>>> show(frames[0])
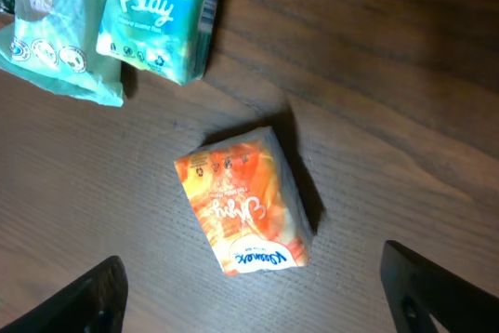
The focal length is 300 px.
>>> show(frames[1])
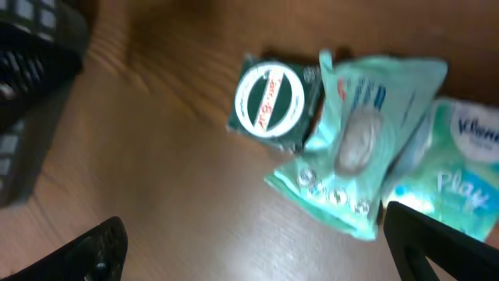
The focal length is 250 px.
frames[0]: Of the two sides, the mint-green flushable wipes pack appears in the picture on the left.
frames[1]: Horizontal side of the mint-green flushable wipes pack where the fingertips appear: left
